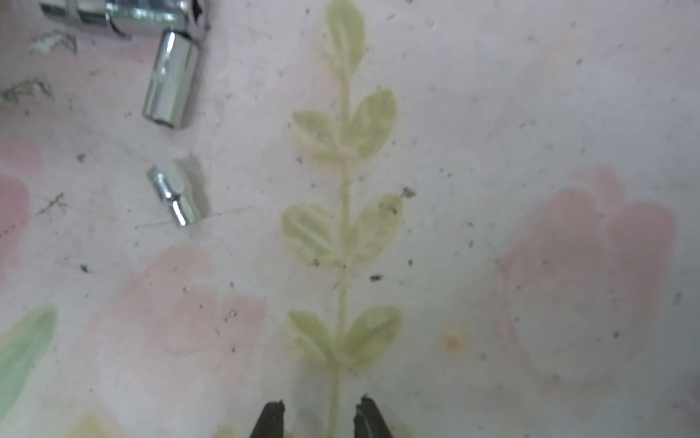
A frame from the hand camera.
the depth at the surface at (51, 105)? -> About 10.5 centimetres
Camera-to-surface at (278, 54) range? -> About 11.4 centimetres
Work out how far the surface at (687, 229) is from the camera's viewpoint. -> About 12.3 centimetres
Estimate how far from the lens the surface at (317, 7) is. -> About 11.5 centimetres
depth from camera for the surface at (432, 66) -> About 11.8 centimetres
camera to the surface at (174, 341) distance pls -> About 10.5 centimetres
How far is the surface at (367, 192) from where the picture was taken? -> About 11.4 centimetres
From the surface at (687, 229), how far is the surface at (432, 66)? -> About 10.0 centimetres
